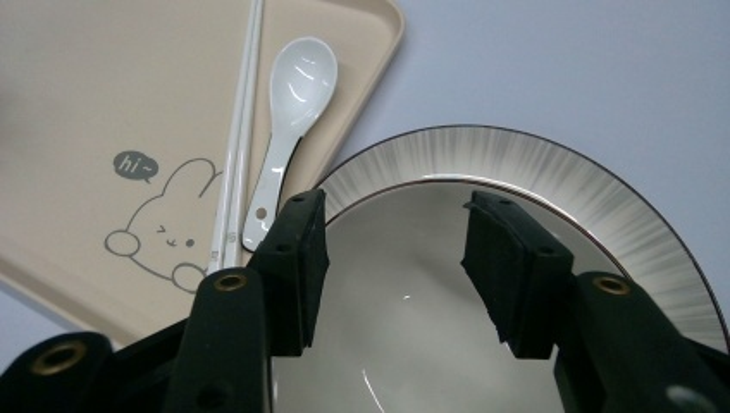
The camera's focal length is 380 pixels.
Report the depth value at the surface at [42, 212].
Answer: around 218 millimeters
Which would the camera see as farther away: the surface at [310, 184] or the white bowl at [405, 327]?
Answer: the surface at [310, 184]
Compute the depth of the surface at [95, 117] in camera coordinates.
Answer: around 247 millimeters
In terms of distance to the camera, which is greater: the surface at [525, 81] or the surface at [507, 155]?
Answer: the surface at [525, 81]
